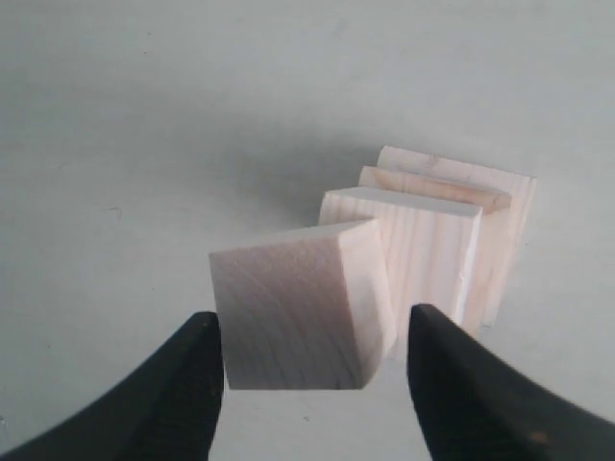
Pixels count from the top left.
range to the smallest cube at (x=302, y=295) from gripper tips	1.3 cm
